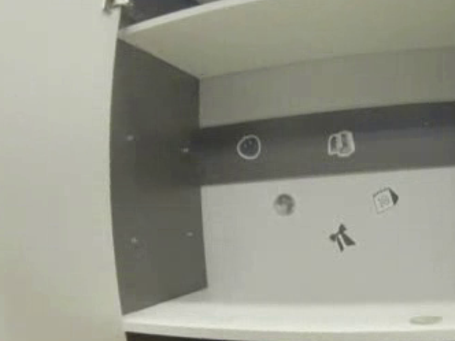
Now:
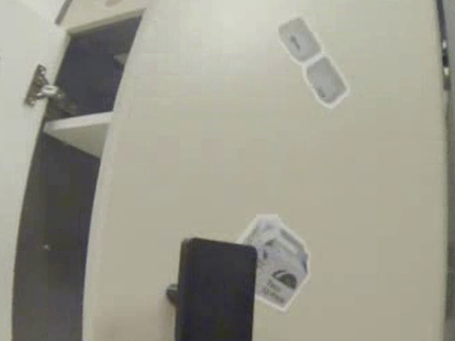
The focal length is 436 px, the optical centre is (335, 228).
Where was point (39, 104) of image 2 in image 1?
[114, 13]
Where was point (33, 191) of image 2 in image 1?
[117, 89]
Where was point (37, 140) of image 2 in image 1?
[116, 43]
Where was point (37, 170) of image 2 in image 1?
[119, 70]
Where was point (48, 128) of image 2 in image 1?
[123, 32]
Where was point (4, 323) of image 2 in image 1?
[103, 213]
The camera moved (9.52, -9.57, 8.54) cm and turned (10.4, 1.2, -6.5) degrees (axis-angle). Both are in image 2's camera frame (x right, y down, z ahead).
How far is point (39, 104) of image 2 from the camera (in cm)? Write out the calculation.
Same point in image 1: (114, 13)
Lens distortion: too large to triangulate
Depth ≈ 43.4 cm
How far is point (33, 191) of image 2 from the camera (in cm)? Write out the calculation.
Same point in image 1: (117, 89)
Lens distortion: too large to triangulate
Depth ≈ 45.3 cm
